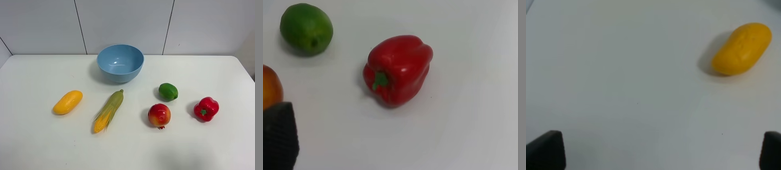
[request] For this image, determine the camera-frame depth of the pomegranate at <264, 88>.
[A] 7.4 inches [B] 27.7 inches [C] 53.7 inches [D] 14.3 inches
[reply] D
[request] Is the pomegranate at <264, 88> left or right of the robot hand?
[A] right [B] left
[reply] B
